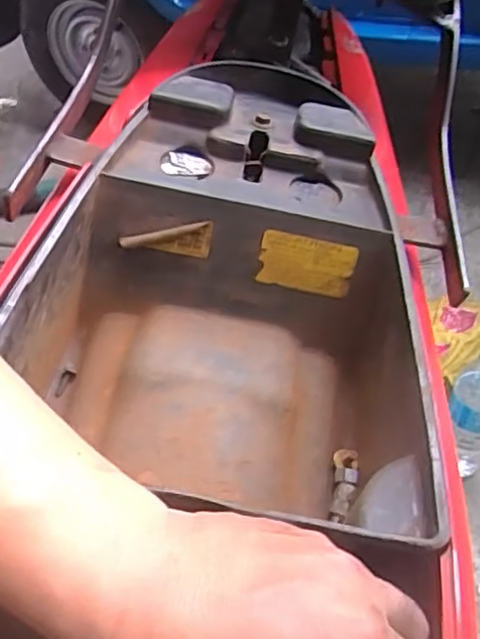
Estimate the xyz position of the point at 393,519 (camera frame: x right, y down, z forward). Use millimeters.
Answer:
(70, 91, 307)

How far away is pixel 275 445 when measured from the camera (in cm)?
37.6

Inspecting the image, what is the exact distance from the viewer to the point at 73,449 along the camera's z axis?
0.239 m

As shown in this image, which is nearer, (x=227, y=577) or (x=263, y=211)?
(x=227, y=577)

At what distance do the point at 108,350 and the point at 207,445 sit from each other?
0.303ft

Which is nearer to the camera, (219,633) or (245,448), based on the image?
(219,633)

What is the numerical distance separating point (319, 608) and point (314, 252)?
214 mm

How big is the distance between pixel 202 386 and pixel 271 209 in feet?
0.362

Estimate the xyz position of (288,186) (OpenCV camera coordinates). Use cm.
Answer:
(3.1, -8.6, 42.1)

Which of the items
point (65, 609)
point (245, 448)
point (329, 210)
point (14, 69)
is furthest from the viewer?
point (14, 69)

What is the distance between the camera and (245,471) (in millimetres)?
357

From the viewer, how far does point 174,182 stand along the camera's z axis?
1.308ft

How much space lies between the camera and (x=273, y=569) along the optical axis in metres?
0.239

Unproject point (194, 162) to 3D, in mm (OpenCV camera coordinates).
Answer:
(-29, -101, 419)

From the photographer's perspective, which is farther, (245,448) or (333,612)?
(245,448)

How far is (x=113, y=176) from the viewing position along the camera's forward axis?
38.6 cm

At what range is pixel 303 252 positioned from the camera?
0.393 metres

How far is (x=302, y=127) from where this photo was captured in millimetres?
418

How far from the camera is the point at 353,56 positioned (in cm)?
53.1

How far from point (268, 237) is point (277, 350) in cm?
7.0

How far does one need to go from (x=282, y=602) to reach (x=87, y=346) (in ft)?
0.754

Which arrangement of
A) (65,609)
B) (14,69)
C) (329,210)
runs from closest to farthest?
(65,609), (329,210), (14,69)

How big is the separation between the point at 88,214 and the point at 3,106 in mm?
1558
